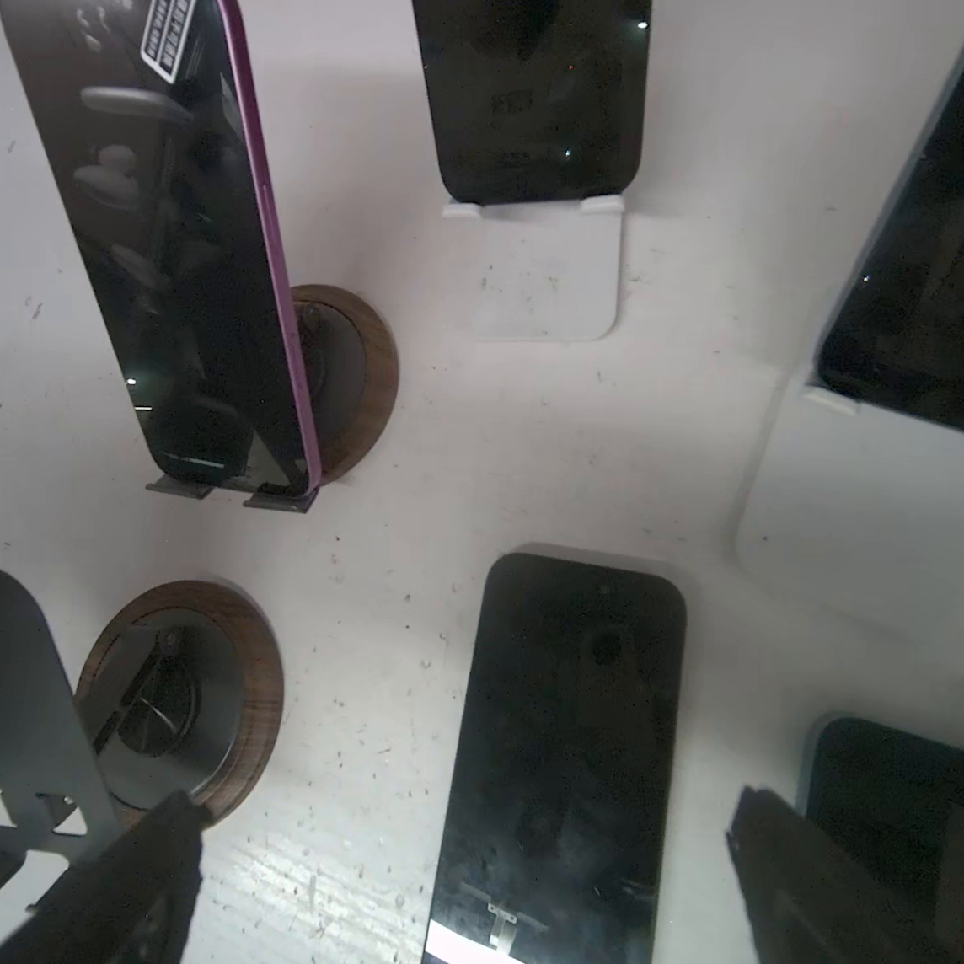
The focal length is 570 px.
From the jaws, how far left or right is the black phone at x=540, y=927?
right: 2.2 cm
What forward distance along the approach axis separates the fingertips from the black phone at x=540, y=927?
4.5 cm
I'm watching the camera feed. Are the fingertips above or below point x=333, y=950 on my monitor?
above
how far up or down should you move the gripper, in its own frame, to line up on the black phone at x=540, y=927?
down: 11.2 cm
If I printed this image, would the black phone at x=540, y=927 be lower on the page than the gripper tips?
yes
